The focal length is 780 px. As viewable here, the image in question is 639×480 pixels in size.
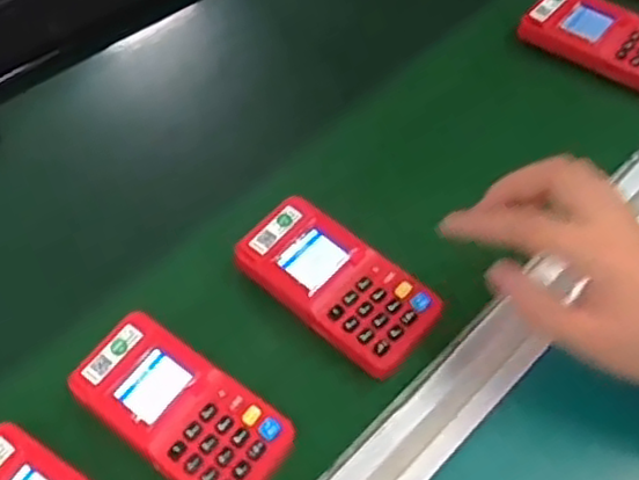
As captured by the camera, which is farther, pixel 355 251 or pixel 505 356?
pixel 355 251

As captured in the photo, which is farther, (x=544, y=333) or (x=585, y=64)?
(x=585, y=64)

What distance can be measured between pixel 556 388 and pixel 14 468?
0.287 metres

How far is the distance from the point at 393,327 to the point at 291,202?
10.6 cm

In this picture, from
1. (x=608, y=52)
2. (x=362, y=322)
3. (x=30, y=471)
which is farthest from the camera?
(x=608, y=52)

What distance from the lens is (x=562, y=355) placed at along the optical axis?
0.415 m

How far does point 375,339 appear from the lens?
18.17 inches

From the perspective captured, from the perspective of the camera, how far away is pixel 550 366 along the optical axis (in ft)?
1.371

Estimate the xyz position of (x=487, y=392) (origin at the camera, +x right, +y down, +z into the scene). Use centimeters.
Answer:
(8.7, 7.9, 42.6)

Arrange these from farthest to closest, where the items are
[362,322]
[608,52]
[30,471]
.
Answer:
[608,52], [362,322], [30,471]

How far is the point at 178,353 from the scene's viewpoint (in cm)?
45.1

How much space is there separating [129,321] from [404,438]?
0.170 metres

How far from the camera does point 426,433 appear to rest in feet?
1.401

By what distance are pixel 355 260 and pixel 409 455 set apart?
12.0cm

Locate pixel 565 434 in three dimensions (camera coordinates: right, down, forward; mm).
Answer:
(124, 98, 420)

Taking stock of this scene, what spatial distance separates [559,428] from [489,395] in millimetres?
37

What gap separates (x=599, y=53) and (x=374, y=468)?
1.191 feet

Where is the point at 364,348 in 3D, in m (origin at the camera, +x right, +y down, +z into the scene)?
(0.025, 0.062, 0.459)

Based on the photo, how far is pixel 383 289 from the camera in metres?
0.480

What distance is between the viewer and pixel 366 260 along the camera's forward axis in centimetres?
48.6

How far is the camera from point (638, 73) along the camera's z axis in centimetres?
59.3

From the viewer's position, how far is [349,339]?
1.518ft
